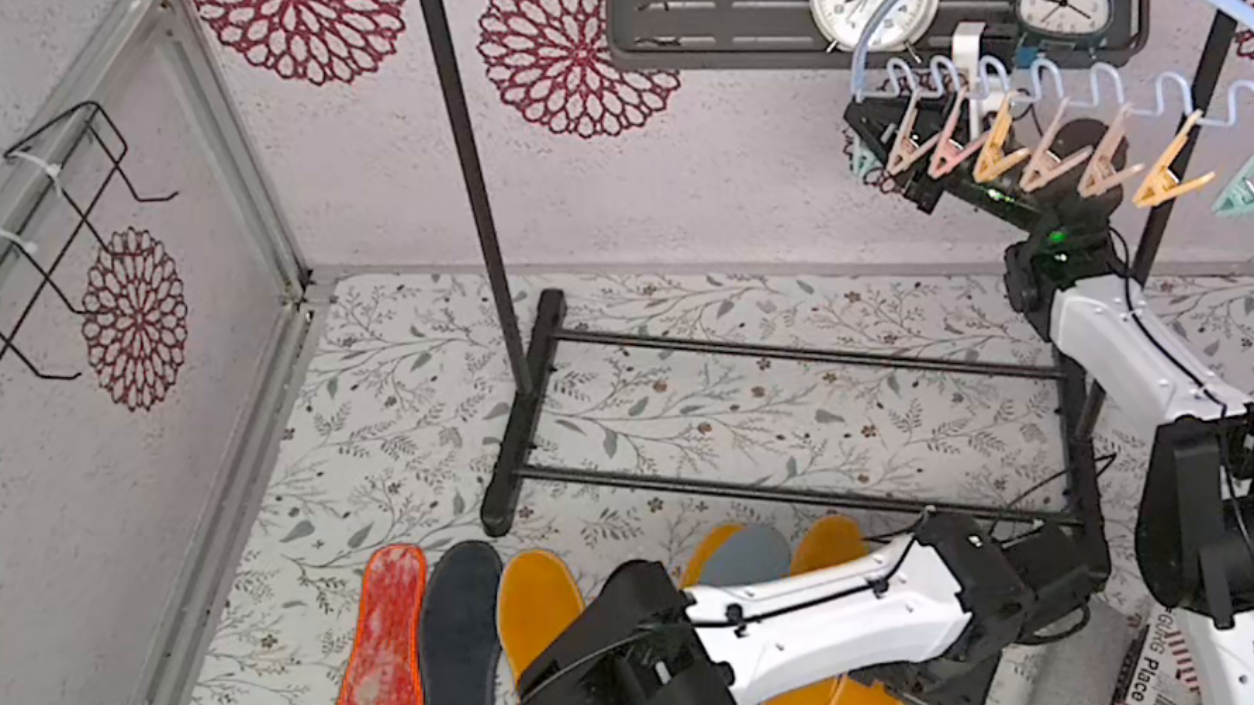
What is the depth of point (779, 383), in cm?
113.7
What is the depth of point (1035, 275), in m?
0.829
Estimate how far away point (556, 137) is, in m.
1.137
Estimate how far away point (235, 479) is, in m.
1.104
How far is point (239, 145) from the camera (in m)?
1.113
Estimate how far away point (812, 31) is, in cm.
94.2
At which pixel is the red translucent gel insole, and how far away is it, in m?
(382, 695), 0.902 m
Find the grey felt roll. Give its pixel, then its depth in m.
(1067, 684), 0.883 m
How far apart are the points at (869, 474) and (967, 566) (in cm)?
40.7
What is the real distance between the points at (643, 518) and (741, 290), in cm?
32.1
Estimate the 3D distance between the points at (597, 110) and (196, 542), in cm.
60.7
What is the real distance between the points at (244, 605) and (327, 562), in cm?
7.9
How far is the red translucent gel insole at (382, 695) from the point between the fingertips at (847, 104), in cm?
64.1
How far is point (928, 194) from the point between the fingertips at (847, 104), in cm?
10.4
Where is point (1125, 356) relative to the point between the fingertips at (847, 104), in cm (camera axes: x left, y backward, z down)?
-18.1, 13.6, 21.2
